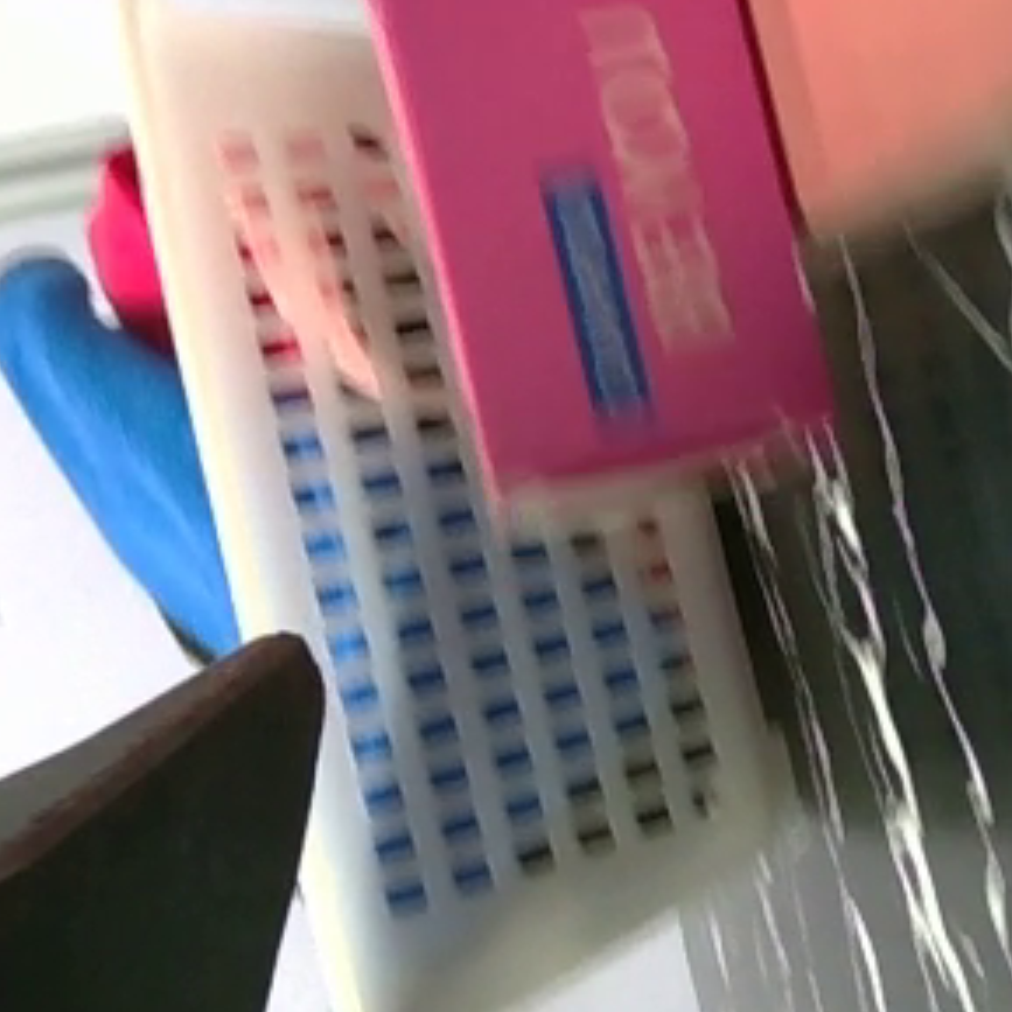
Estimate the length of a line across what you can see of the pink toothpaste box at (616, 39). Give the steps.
Real size ~ 3.8 cm
Endpoints: (394, 94), (744, 9)
Apparent size = sqrt((744 - 394)**2 + (94 - 9)**2) = 360 px
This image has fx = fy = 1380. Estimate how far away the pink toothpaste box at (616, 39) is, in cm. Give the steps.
Distance = focal length * real size / apparent size = 1380 * 3.8 / 360 = 14.6 cm
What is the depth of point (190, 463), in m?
0.314
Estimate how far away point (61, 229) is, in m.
0.640
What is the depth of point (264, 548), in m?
0.268
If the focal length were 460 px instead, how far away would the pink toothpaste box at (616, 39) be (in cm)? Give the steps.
Distance = focal length * real size / apparent size = 460 * 3.8 / 360 = 4.9 cm
